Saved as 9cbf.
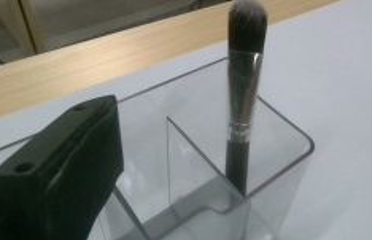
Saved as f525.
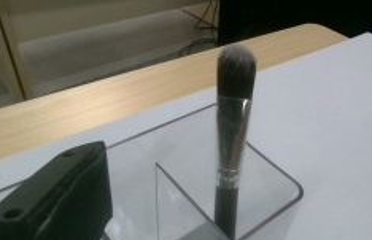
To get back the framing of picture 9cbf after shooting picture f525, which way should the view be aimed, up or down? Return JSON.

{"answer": "down"}

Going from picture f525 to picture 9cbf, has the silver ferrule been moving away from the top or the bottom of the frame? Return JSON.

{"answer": "the bottom"}

